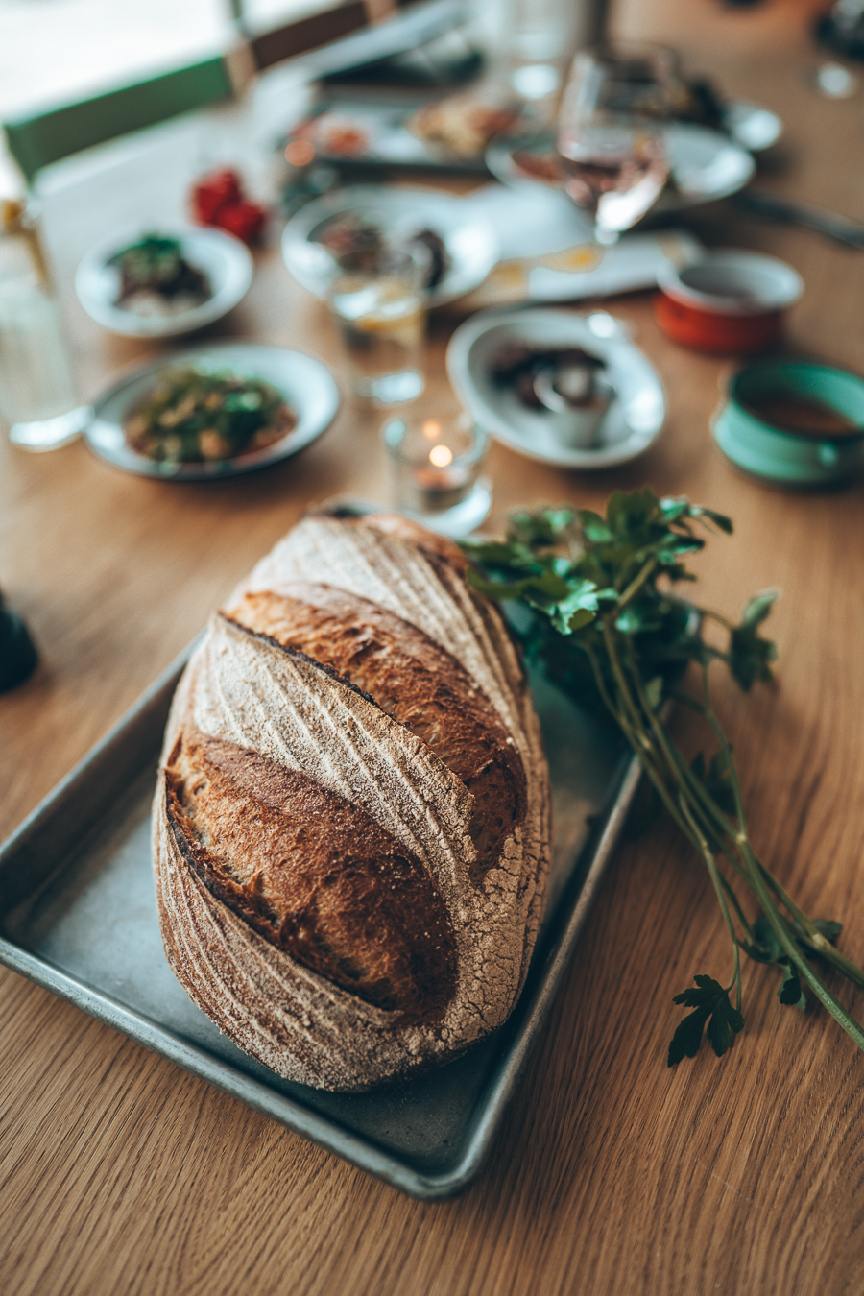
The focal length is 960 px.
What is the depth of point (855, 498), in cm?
65.4
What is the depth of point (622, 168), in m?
0.668
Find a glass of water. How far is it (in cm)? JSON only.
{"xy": [384, 322], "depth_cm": 70.9}
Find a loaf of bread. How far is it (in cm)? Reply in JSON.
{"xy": [351, 807], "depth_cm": 40.9}
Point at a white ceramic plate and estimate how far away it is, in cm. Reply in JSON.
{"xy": [688, 159], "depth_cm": 94.8}
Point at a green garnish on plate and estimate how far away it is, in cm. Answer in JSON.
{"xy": [207, 417], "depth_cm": 66.2}
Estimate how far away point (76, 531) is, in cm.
64.1
